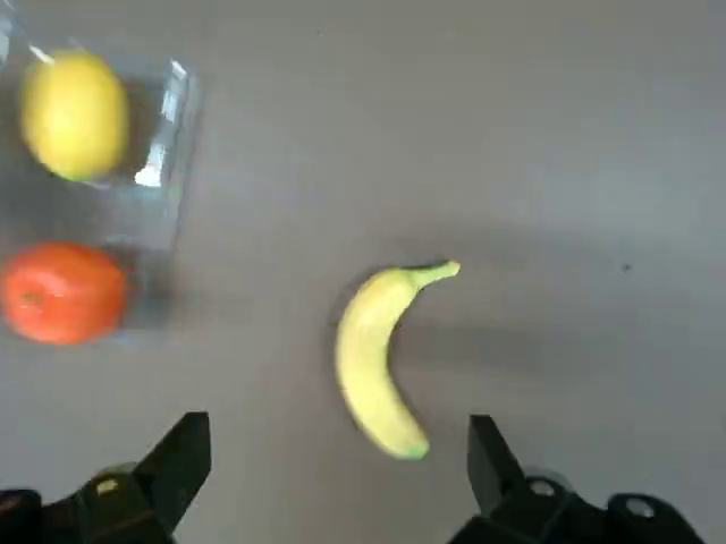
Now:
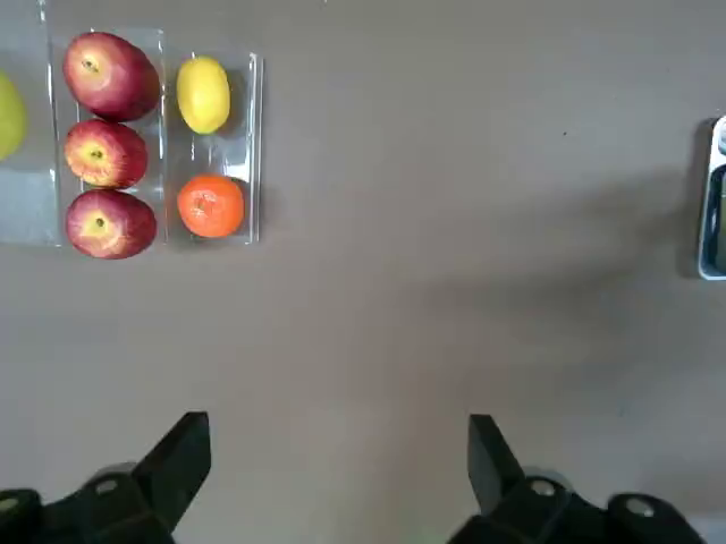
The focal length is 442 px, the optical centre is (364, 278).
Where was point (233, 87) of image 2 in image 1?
[140, 112]
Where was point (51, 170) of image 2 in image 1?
out of view
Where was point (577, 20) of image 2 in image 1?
[679, 113]
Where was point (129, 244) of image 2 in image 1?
out of view
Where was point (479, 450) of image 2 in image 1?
on the gripper
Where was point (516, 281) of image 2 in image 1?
hidden
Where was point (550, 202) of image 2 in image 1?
[592, 364]
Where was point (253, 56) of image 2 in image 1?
[183, 68]
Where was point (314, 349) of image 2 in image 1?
[206, 515]
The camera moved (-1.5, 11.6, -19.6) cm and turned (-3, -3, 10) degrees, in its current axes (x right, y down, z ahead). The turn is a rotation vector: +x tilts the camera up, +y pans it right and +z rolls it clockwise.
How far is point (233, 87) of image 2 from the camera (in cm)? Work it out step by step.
In image 1: (140, 112)
Lens distortion: small
Corrected for the turn = (140, 112) rotated by (3, 3, -10) degrees = (138, 129)
Shift in x = 138 − 233 = -95 px
Pixels from centre = 138 − 364 = -226 px
Depth = (focal length × move right − pixels from centre × move ahead) ÷ shift = (442 × (-1.5) − (-226) × (-19.6)) ÷ (-95) = (-663 − 4429.6) ÷ (-95) = -5092.6 ÷ (-95) = 53.6 cm
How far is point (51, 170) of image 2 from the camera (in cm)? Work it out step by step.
In image 1: out of view, so can't triangulate
Estimated depth ≈ 48.8 cm
